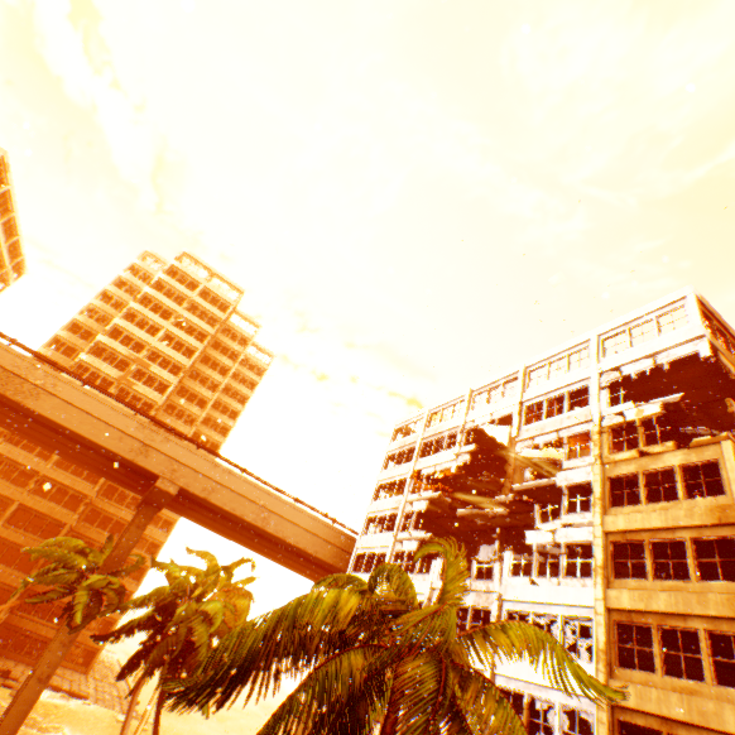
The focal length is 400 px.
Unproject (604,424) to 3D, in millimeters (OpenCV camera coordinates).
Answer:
(11904, 2943, 20771)

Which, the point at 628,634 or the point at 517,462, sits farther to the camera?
the point at 517,462

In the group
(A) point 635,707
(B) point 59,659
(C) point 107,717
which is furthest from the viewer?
(C) point 107,717

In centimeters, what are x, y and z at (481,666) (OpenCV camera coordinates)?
(515, 1357, 1819)

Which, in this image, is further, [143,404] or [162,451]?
[143,404]

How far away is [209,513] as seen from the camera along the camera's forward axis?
34.0m

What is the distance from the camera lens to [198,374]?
5866 centimetres

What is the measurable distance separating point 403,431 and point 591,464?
63.5 ft

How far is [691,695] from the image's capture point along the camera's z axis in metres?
12.5

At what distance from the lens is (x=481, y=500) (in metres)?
33.2

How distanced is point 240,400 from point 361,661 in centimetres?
6432

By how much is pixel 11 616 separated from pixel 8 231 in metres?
49.1

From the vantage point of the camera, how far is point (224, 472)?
3163 cm

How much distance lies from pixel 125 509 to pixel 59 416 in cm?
2366

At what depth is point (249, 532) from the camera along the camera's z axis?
3472cm

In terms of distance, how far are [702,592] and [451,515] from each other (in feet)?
56.8

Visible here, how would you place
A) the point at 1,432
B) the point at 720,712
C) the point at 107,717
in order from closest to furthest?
the point at 720,712, the point at 107,717, the point at 1,432

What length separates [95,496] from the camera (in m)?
42.9

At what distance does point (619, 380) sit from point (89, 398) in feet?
112

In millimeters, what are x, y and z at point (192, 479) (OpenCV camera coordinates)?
(-13468, 8629, 30352)

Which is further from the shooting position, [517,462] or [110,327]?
[110,327]

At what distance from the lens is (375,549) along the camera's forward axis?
30267mm

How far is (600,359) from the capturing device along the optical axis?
2353 cm
